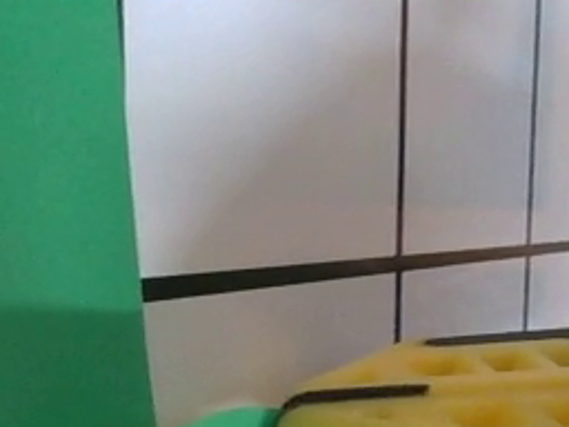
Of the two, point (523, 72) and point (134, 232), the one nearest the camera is point (134, 232).
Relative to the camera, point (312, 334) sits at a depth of 18.4 cm.
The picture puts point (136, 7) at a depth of 13.9 cm.
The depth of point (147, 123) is 14.1 cm.
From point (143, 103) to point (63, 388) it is 4.6 cm.
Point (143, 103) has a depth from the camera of 14.0 cm.
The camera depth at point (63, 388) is 12.4 cm.
